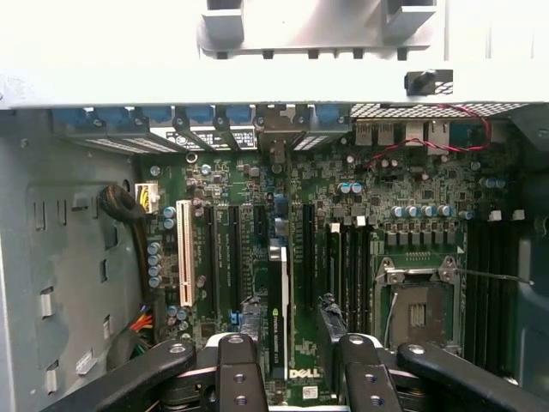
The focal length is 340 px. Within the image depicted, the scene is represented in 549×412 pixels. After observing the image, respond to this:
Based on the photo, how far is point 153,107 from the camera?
0.514ft

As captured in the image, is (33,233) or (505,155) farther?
(505,155)

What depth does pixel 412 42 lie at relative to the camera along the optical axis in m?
0.294

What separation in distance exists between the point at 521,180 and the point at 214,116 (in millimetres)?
271

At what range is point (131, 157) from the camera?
0.270m

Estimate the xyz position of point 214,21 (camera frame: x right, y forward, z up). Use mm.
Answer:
(-45, 259, 145)

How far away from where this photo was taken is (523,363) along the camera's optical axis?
11.57 inches

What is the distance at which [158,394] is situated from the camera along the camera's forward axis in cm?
8.8

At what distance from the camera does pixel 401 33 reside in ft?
0.944

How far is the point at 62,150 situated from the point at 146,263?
13.0cm

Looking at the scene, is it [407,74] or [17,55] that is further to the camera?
[17,55]

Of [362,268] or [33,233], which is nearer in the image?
[33,233]

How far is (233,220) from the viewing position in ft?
0.923

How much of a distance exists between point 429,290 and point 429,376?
0.225m

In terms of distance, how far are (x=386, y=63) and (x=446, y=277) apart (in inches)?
8.76

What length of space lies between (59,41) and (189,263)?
217 mm

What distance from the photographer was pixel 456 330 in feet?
0.975

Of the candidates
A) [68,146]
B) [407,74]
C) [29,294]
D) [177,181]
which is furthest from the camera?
[177,181]

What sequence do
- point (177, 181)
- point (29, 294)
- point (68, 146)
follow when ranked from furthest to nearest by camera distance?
point (177, 181) → point (68, 146) → point (29, 294)

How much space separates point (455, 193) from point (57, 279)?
11.65 inches

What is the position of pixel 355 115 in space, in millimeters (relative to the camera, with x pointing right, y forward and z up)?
(57, 234, 66)

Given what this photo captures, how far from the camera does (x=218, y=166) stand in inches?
11.03

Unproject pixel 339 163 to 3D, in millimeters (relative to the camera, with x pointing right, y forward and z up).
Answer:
(55, 283, 39)
